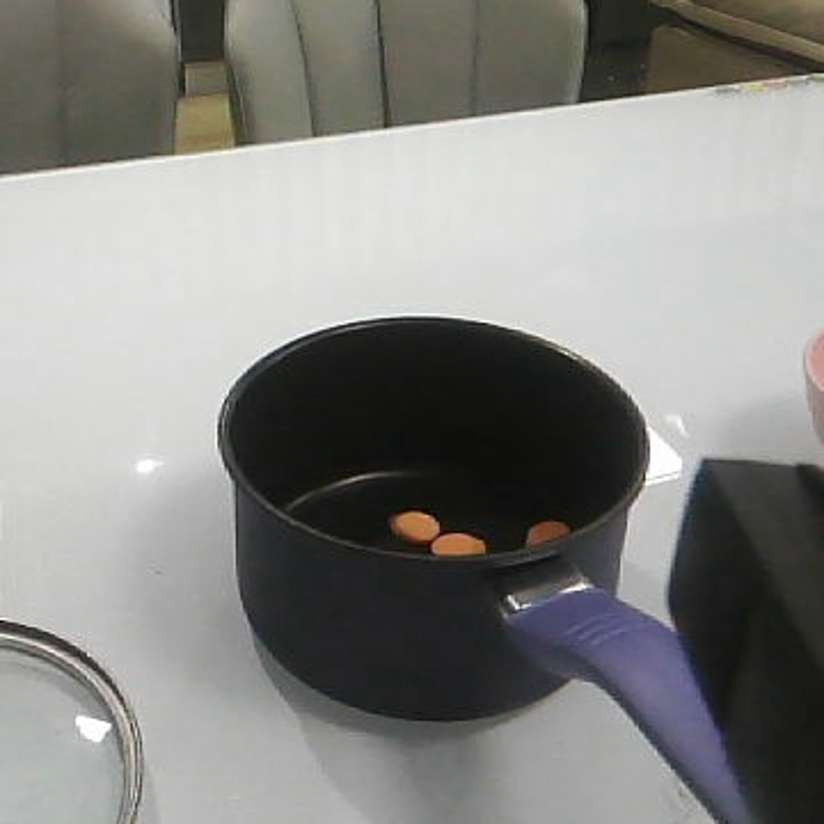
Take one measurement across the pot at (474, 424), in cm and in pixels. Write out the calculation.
Real size ≈ 15.3 cm
Opposite edges: (458, 717), (593, 367)
Apparent size = sqrt((593 - 458)^2 + (717 - 367)^2) = 375 px
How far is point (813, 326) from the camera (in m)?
0.699
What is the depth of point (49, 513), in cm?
53.5
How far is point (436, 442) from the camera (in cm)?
54.0
